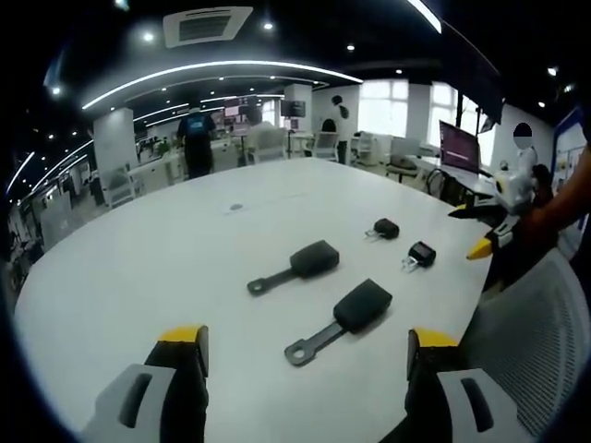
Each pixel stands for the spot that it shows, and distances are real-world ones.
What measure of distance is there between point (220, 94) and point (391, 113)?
4.826 metres

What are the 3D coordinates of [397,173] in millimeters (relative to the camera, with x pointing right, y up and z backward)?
(1505, 1065, -2833)

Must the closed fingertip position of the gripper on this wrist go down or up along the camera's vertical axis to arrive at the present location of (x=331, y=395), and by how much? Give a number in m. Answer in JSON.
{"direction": "down", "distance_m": 0.103}

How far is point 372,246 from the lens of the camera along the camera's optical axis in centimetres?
38.6

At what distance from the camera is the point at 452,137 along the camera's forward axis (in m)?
0.647

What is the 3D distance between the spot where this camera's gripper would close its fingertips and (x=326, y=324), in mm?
133

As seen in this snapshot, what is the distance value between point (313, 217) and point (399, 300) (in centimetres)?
30.6

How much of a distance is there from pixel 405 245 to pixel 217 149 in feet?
11.415

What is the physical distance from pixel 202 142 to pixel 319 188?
2692 mm

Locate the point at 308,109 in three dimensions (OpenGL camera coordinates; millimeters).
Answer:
(108, 4139, -5268)

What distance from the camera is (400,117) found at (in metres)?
3.675

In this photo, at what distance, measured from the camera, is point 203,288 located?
0.282 m

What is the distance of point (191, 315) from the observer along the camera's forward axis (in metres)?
0.235

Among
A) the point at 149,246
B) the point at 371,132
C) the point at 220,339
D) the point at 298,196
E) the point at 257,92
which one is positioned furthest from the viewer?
the point at 257,92

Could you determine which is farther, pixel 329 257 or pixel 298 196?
pixel 298 196

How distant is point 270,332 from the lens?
0.224 meters

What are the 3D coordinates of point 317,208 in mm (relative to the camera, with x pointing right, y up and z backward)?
(33, 87, -550)

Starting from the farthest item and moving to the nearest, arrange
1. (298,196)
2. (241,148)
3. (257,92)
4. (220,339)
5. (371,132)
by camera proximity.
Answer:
(257,92) > (371,132) > (241,148) > (298,196) > (220,339)

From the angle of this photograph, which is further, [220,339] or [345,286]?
[345,286]

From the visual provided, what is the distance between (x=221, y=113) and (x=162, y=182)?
186.0 cm

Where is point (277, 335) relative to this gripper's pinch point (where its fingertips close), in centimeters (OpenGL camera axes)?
(-3.8, -6.1, -10.5)

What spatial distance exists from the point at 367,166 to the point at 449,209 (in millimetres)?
3930

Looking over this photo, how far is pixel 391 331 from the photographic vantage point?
0.219 m

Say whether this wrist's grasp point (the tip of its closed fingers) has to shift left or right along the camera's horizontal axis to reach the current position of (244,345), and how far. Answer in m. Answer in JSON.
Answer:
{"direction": "left", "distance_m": 0.078}

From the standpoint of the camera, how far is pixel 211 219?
495mm

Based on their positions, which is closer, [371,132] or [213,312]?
[213,312]

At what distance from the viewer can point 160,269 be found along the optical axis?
12.28 inches
